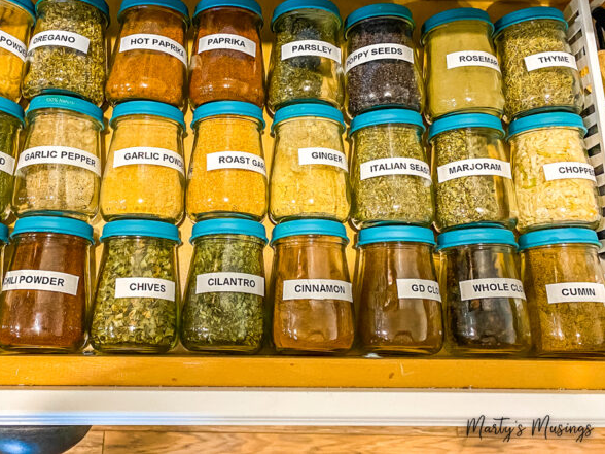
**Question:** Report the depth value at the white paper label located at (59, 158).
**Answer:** ~0.513 m

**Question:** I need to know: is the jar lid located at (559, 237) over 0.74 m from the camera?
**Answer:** nope

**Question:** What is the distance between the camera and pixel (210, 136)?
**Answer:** ~0.531 m

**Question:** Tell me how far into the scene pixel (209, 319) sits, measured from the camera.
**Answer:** ~0.485 m

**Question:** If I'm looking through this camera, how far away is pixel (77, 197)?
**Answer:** ~0.515 m

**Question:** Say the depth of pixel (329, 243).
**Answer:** ~0.515 m

